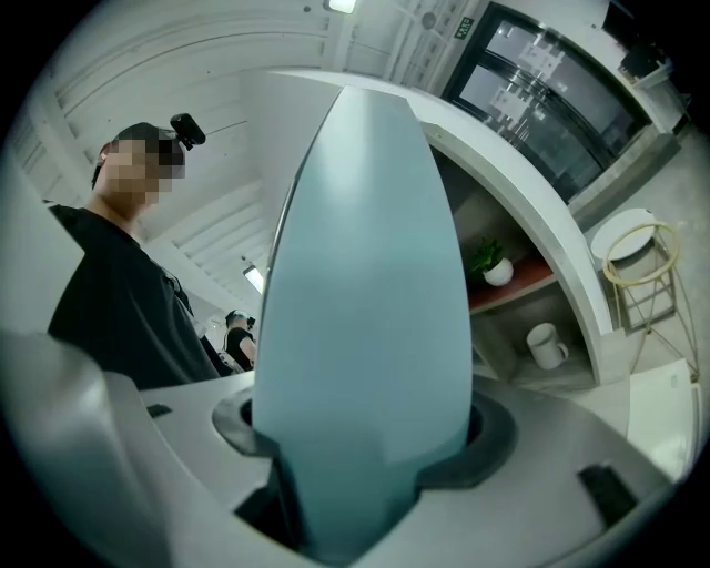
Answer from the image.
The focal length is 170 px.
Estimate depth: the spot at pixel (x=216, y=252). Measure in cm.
Roughly 184.2 cm.
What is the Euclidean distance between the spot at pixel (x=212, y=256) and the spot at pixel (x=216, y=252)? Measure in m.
Roughly 0.092 m.
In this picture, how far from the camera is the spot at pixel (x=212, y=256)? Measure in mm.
Roughly 1833 mm.
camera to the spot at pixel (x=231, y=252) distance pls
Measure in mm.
Roughly 2042 mm.
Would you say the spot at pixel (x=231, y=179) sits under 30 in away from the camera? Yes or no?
No.
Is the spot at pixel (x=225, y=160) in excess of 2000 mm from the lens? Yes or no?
No.
